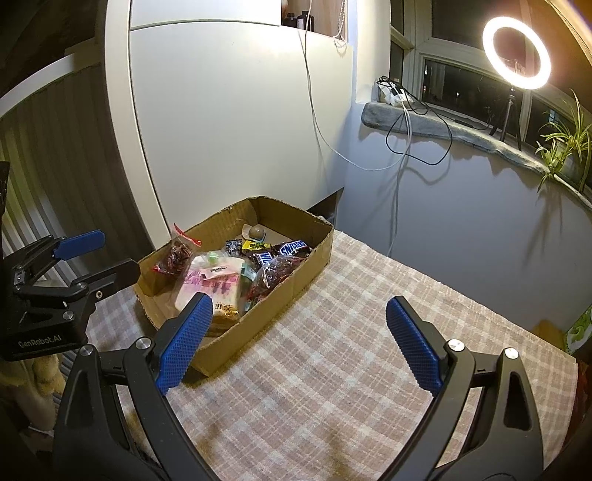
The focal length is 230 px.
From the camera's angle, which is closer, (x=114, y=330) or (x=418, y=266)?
(x=114, y=330)

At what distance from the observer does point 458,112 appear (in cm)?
94.7

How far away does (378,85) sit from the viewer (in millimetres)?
665

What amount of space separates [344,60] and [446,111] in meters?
0.886

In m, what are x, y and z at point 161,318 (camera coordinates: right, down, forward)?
(-0.179, 0.111, 0.247)

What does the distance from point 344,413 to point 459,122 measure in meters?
0.845

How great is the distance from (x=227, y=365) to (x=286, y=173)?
0.467 m

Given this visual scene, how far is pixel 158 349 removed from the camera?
0.065 m

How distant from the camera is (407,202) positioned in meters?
0.686

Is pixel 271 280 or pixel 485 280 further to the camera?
pixel 485 280

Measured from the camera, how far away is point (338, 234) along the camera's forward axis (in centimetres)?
40.6

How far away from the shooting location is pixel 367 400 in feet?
0.617

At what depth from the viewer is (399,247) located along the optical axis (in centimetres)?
78.0

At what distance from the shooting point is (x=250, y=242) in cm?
36.3

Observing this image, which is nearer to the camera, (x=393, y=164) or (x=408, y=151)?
(x=408, y=151)

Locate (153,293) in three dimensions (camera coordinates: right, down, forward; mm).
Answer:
(-214, 88, 281)

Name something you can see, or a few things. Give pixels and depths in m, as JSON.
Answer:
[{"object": "white cabinet panel", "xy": [241, 130], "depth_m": 0.409}, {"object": "checked tablecloth", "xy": [352, 352], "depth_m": 0.237}, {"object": "shallow cardboard box", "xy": [296, 281], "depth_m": 0.272}]

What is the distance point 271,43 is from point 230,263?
1.439 ft
